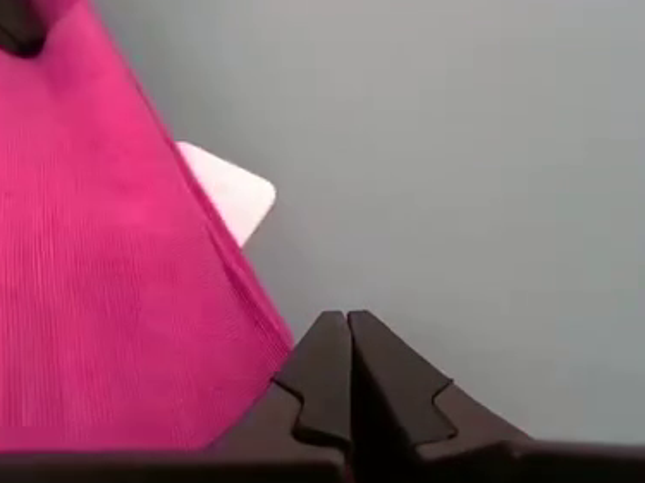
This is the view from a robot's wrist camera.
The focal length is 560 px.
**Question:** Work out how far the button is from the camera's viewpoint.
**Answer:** Can't see any button

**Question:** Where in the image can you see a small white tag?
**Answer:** (x=231, y=189)

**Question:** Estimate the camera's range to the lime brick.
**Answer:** Lime brick not visible

